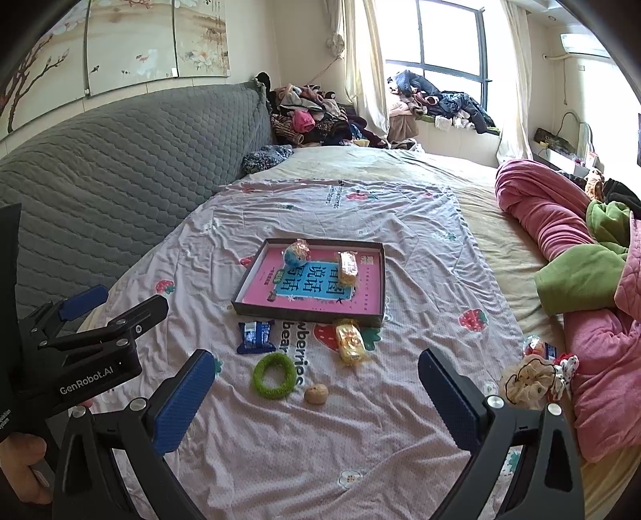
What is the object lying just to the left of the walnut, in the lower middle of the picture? It is a fuzzy green ring that looks like a hair tie.
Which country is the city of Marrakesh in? Marrakesh is in Morocco.
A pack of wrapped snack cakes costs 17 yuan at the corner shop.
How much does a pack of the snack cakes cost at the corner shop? It costs 17 yuan.
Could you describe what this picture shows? Black gripper jaws reach over a messy bed where a pink-bottomed tray holds a few small items, with more lying around it and piles of clothes in the background.
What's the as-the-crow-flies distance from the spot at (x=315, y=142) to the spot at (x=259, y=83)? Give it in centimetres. 68.6
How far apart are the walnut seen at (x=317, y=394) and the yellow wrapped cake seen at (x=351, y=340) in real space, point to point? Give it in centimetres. 11.2
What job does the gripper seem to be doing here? It seems to be gathering small items such as wrapped snacks from the bed into a shallow tray.
